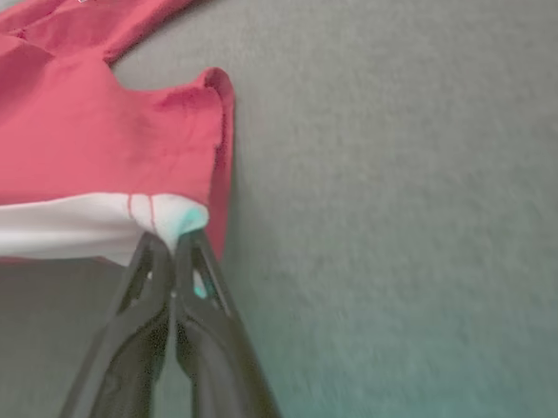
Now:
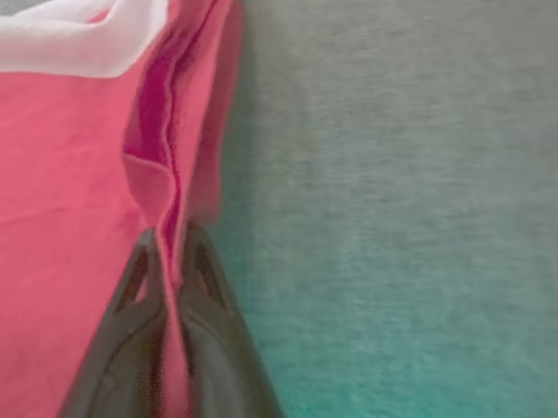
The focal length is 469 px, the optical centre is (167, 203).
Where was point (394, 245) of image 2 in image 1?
[421, 195]
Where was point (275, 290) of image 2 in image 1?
[331, 227]
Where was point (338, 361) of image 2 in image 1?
[377, 270]
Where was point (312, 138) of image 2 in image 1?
[360, 129]
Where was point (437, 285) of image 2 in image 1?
[452, 220]
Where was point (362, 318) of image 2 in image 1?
[396, 242]
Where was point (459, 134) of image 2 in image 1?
[471, 124]
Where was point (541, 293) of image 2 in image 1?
[530, 223]
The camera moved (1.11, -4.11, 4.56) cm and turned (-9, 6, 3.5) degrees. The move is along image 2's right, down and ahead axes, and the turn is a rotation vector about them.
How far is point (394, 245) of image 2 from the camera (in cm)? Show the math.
In image 1: (421, 195)
Lens distortion: small
Without the rotation = (421, 195) rotated by (9, -6, -3.5) degrees = (361, 109)
Shift in y = 109 - 245 = -136 px
Pixels from centre = 109 - 203 = -94 px
Depth = (focal length × move down - pixels from centre × move ahead) / shift = (469 × (-4.11) - (-94) × 4.56) / (-136) = (-1927.59 - (-428.64)) / (-136) = -1498.95 / (-136) = 11.0 cm
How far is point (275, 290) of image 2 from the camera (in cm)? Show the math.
In image 1: (331, 227)
Lens distortion: small
Without the rotation = (331, 227) rotated by (9, -6, -3.5) degrees = (277, 145)
Shift in y = 145 - 290 = -145 px
Pixels from centre = 145 - 203 = -58 px
Depth = (focal length × move down - pixels from centre × move ahead) / shift = (469 × (-4.11) - (-58) × 4.56) / (-145) = (-1927.59 - (-264.48)) / (-145) = -1663.11 / (-145) = 11.5 cm
